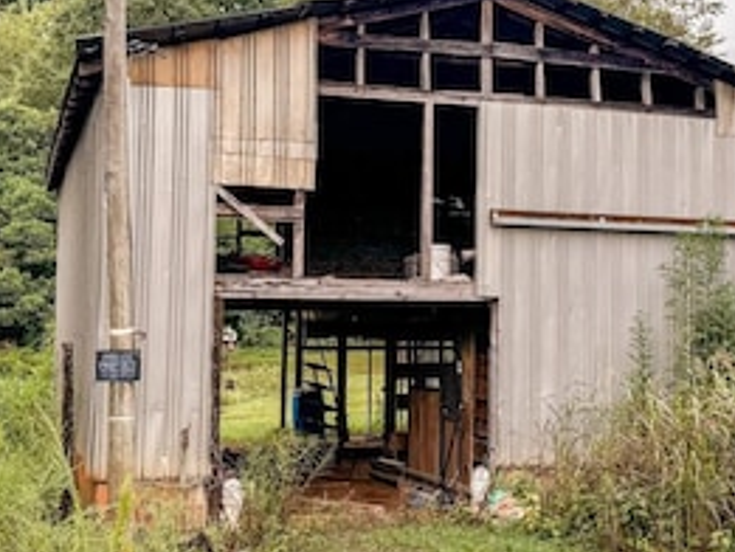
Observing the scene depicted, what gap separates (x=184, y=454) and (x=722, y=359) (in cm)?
467

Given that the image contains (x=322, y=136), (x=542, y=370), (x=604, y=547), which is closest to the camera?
(x=604, y=547)

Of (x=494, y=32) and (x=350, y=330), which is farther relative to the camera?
(x=350, y=330)

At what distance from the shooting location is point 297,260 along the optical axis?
954cm

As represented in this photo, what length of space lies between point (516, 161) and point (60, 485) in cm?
482

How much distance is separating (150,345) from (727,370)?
5012 millimetres

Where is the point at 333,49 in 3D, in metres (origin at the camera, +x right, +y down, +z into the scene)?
(-0.30, -2.13, 10.29)

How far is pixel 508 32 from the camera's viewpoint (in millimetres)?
10479

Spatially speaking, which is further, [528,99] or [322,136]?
[322,136]

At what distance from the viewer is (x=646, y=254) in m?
10.3

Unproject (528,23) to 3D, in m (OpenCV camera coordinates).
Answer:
(1.55, -2.43, 10.40)

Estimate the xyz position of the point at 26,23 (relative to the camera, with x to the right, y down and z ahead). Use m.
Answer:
(-11.36, -8.51, 37.87)

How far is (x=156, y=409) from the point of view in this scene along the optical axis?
29.9 ft

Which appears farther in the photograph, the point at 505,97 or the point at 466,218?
the point at 466,218

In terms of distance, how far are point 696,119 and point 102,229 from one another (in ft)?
18.6

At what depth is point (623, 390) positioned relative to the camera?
1017 cm

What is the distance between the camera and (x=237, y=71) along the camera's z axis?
9.52 m

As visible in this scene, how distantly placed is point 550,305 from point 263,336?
58.7 feet

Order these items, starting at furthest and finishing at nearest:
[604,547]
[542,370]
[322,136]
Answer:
1. [322,136]
2. [542,370]
3. [604,547]

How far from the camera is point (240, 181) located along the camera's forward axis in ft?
31.1

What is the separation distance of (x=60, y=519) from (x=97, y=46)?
3.77m

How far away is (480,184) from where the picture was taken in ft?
33.2

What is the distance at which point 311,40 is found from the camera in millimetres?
9686
